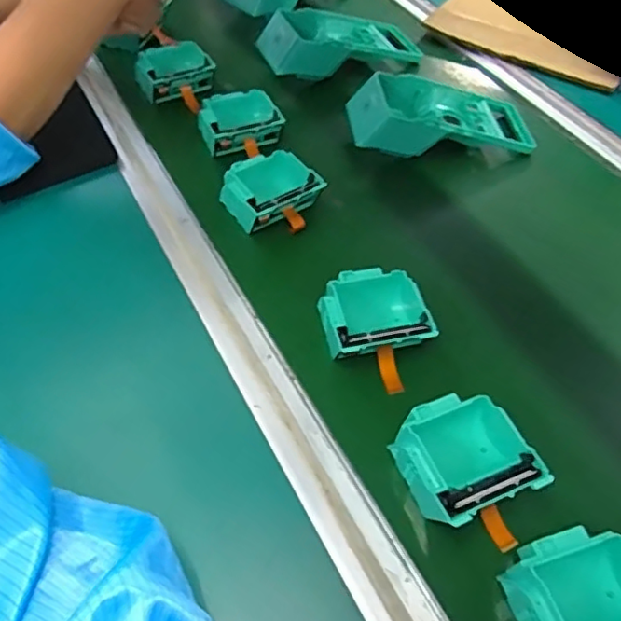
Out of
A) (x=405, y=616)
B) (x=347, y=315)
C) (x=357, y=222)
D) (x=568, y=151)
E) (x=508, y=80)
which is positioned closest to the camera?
(x=405, y=616)

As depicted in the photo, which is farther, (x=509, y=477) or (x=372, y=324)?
(x=372, y=324)

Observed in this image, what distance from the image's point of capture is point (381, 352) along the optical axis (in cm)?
44.2

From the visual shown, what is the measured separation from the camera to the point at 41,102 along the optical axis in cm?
50.0

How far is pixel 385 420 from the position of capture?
427 millimetres

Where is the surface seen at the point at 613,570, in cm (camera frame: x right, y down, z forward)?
(18.0, 15.4, 35.0)

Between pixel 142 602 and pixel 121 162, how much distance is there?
1.449ft

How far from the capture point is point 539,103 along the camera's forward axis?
669 millimetres

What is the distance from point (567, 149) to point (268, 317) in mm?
370

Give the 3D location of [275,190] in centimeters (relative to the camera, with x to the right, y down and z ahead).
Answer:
(-3.2, -10.8, 53.3)

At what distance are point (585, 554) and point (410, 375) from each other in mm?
161

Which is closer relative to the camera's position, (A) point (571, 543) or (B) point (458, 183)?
(A) point (571, 543)

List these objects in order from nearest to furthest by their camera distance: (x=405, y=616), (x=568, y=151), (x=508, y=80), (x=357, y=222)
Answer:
(x=405, y=616)
(x=357, y=222)
(x=568, y=151)
(x=508, y=80)

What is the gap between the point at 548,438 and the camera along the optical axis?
42.4 cm

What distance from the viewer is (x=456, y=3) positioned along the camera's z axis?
0.791 meters

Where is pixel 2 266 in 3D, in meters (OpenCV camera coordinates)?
(-0.269, -0.039, 0.514)

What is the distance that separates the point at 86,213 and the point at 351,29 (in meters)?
0.411

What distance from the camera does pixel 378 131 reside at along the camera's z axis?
57.6cm

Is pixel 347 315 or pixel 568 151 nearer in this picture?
pixel 347 315

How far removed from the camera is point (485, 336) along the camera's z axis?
1.520ft

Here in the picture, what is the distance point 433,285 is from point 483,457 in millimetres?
148

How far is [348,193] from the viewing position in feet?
1.887
